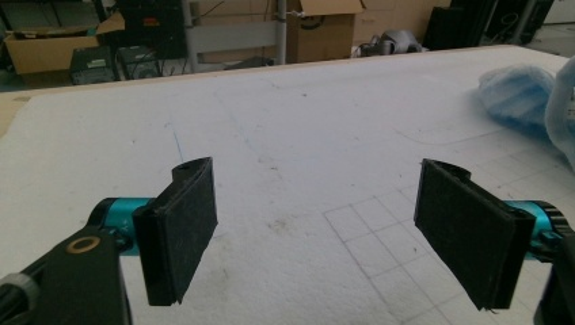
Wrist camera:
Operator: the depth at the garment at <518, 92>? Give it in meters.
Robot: Estimated at 0.28 m.
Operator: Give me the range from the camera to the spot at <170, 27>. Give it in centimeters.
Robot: 218 cm from the camera.
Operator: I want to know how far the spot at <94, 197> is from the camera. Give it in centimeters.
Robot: 18 cm from the camera.
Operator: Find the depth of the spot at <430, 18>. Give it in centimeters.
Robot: Approximately 263 cm.
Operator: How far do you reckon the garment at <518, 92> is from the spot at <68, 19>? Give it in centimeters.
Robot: Approximately 311 cm.
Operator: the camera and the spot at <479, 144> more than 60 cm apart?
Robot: No.
